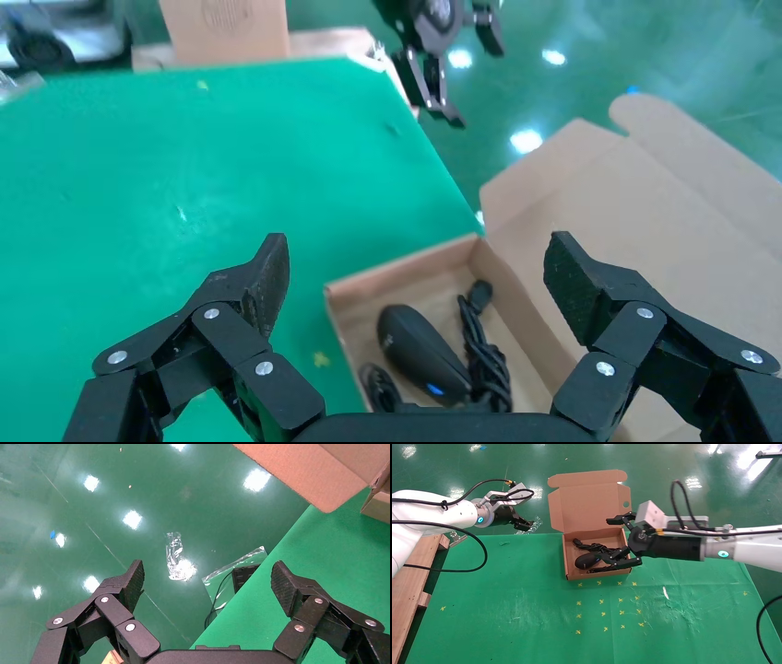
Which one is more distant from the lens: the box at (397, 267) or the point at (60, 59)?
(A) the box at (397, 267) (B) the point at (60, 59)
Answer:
B
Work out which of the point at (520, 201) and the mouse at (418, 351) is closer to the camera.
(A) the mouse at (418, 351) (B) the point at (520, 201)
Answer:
A
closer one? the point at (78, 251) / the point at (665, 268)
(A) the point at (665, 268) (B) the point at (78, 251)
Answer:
A
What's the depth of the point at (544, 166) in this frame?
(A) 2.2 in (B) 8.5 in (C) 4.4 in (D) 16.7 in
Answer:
D
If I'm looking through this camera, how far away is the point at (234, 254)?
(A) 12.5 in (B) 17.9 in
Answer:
B
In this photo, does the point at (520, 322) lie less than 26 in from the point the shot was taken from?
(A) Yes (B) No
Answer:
A
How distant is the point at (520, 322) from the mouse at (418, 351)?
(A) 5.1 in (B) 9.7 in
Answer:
A
